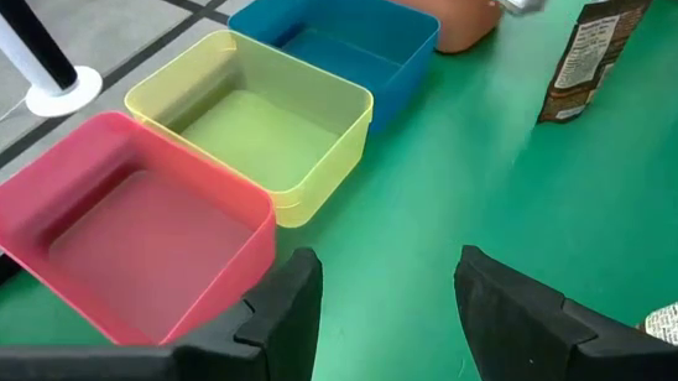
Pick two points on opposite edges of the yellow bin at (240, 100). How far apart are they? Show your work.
True size ≈ 19.1 cm
Edges: (183, 53), (347, 175)
Size in pixels = √((347 − 183)² + (175 − 53)²) = 204 px
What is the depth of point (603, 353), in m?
0.054
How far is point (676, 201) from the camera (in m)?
0.347
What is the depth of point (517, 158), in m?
0.377
